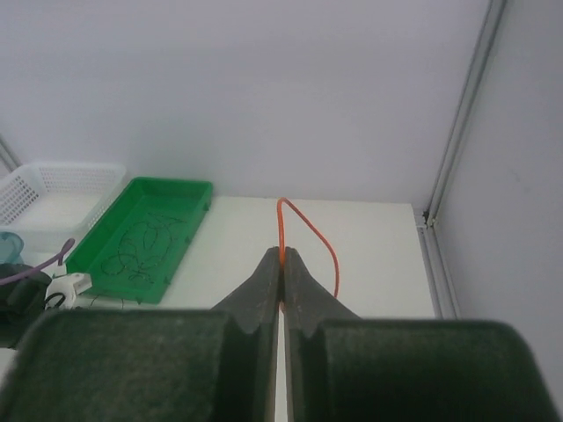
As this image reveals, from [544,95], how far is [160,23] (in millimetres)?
697

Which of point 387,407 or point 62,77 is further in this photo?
point 62,77

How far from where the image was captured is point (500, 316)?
56.1 centimetres

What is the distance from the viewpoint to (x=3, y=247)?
0.827 meters

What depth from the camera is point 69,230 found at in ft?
2.551

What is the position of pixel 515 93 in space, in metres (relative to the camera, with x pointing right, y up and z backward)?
(0.376, 0.197, -0.548)

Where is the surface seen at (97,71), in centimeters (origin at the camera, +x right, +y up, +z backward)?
(-43.2, 33.5, -79.1)

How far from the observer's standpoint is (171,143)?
901 mm

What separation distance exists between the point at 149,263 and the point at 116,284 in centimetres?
8.4

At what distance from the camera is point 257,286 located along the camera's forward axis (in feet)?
0.316

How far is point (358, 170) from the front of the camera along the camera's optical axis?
2.901ft

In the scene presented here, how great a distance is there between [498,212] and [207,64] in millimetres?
649

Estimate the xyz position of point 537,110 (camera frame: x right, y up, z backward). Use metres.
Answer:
(0.367, 0.151, -0.488)

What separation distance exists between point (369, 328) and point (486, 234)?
0.700m

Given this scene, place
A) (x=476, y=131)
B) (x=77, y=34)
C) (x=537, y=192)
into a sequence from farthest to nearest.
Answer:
(x=77, y=34) → (x=476, y=131) → (x=537, y=192)

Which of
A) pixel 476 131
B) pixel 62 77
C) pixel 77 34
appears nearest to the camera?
pixel 476 131

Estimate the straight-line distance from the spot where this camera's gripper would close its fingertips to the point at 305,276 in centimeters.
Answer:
4.5

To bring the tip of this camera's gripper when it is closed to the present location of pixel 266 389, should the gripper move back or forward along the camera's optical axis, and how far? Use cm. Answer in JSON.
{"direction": "back", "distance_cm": 8.8}

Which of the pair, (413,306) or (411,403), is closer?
(411,403)

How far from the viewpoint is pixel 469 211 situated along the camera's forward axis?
709 mm

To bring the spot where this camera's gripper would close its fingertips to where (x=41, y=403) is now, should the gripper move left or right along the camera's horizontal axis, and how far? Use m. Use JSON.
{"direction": "left", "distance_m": 0.019}

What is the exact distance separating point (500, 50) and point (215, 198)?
2.441 feet

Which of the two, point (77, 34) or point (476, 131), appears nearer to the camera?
point (476, 131)

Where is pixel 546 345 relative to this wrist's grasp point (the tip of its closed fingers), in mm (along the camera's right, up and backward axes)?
(348, -154, -297)

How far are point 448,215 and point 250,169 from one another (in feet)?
1.685

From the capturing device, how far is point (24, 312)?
505 mm

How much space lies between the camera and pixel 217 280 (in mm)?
776
